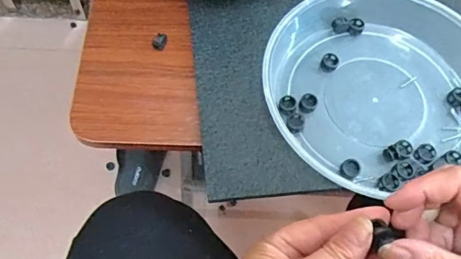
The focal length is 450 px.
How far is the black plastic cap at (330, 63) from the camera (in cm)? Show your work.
Edge pixels: (329, 53), (329, 72)
Real span ≈ 2.0 cm
Span in the image = 72 - 53 = 19 px
Depth = focal length · real span / span in the image = 450 · 2.0 / 19 = 47.4 cm
